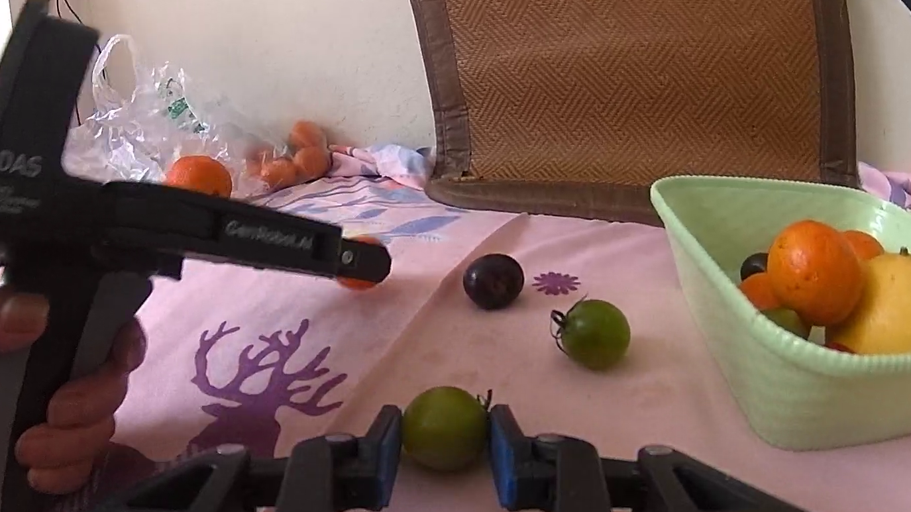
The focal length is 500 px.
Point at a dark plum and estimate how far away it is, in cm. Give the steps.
Pixel: (494, 281)
Edges: (473, 301), (515, 260)
Apparent size = √((515 - 473)² + (301 - 260)²) = 59 px
Physical size ≈ 2.9 cm
Depth = focal length × physical size / apparent size = 500 × 2.9 / 59 = 24.6 cm
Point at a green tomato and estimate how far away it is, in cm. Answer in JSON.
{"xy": [444, 428], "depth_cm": 13.4}
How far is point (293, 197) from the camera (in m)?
0.465
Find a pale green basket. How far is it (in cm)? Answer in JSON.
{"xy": [805, 399], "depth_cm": 11.4}
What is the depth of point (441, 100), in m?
0.459
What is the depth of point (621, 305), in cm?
23.7
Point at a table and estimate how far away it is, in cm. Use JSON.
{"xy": [652, 410], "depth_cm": 17.0}
